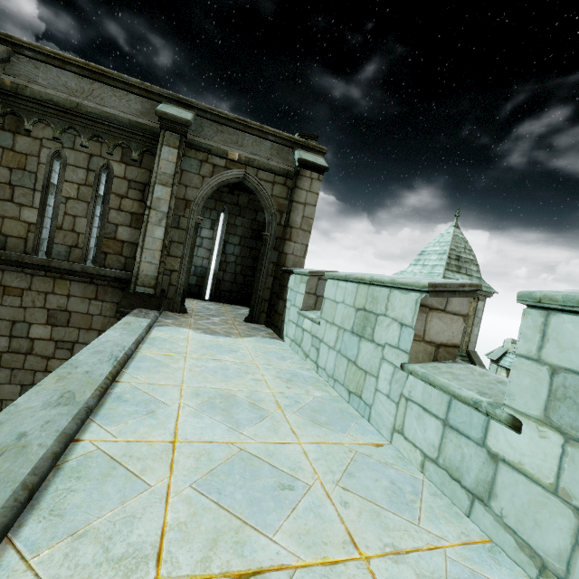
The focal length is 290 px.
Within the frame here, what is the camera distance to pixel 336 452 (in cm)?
257

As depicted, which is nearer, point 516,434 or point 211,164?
point 516,434

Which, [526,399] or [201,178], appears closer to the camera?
[526,399]

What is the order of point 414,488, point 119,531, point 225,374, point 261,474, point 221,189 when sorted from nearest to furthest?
point 119,531
point 261,474
point 414,488
point 225,374
point 221,189

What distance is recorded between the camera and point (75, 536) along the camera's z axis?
4.63ft

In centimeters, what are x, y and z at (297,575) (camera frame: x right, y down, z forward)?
(4, 142, 143)

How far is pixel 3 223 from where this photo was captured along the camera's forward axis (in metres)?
6.42

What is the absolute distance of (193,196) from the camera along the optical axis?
7312 mm

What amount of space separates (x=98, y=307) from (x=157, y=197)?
304cm

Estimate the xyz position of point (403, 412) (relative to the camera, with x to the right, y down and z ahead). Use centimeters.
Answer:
(111, 120, 282)

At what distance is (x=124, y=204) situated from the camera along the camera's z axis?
708 centimetres

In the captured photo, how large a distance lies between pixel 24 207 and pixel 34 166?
0.96 metres

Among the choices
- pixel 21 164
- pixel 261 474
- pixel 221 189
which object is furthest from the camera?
pixel 221 189

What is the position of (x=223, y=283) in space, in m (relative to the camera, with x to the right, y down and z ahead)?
(-2.48, -0.22, 10.95)

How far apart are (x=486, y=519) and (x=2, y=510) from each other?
281 centimetres

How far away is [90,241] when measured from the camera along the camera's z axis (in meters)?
6.97

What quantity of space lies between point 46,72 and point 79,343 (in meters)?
6.09

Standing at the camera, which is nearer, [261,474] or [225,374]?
[261,474]

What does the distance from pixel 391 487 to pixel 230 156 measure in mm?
7504

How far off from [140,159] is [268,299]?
474cm

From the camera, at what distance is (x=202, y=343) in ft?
16.9

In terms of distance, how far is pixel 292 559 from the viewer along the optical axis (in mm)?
1514

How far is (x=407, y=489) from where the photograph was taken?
225 cm
